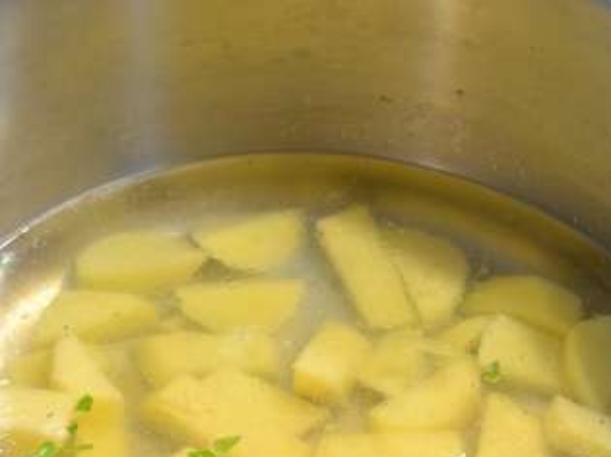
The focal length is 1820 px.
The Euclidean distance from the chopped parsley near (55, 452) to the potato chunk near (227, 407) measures 4.2 centimeters.
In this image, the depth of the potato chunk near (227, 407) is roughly 43.7 centimeters.
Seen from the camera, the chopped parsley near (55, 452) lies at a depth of 42.7 centimeters.
